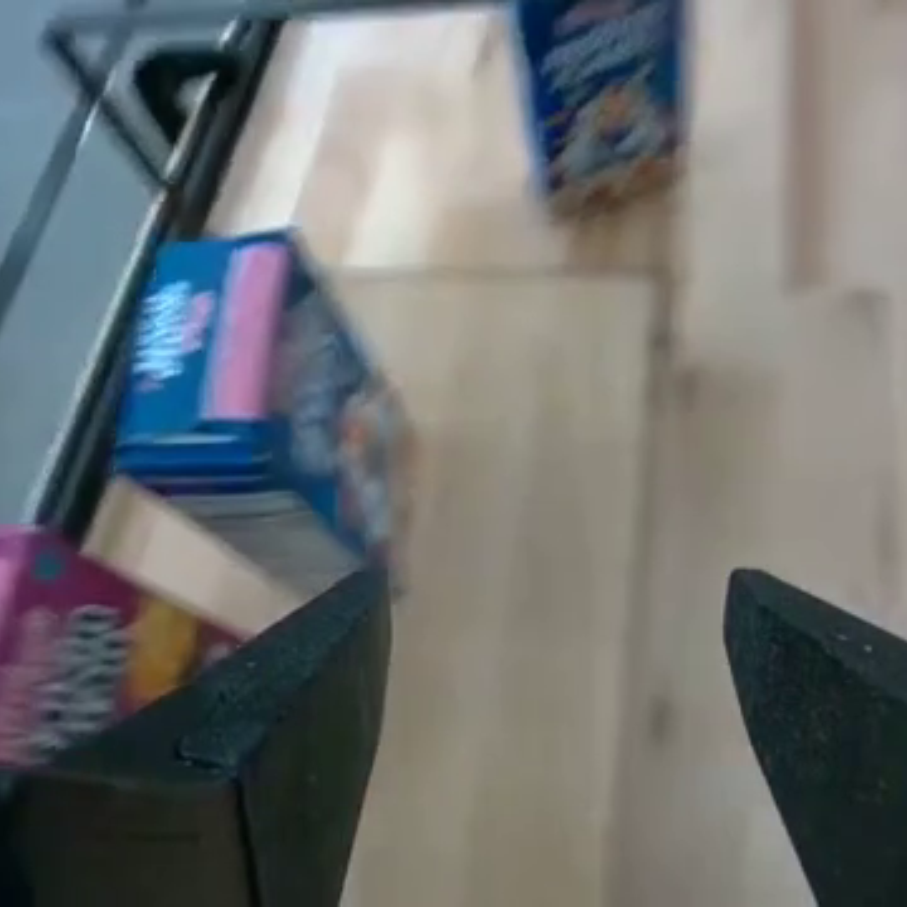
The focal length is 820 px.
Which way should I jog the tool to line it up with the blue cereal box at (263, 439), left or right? Left
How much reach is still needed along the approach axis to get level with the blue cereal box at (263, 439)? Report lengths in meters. 0.09 meters
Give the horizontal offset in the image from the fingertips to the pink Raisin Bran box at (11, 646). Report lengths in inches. 5 inches left
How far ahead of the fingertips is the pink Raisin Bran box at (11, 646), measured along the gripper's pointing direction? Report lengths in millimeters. 72 millimeters
